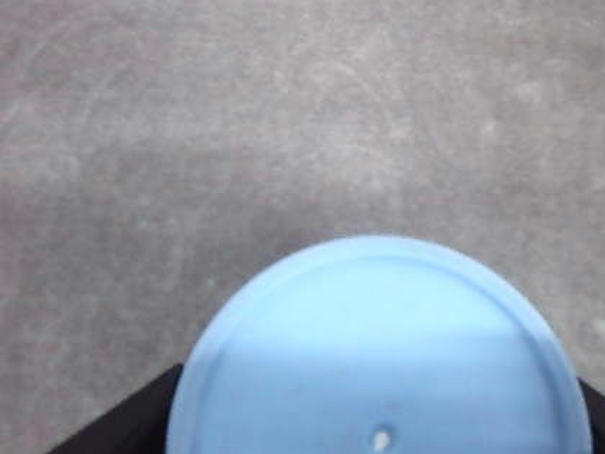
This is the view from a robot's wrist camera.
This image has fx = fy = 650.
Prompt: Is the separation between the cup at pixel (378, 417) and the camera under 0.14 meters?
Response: yes

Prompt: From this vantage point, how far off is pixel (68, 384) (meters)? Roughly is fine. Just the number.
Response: 0.19

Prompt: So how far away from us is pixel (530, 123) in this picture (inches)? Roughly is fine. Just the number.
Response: 9

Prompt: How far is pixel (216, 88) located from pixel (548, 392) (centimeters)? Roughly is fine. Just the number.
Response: 16

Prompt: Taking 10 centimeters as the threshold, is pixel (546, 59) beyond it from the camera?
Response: yes

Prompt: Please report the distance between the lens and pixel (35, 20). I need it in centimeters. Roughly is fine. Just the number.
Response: 22

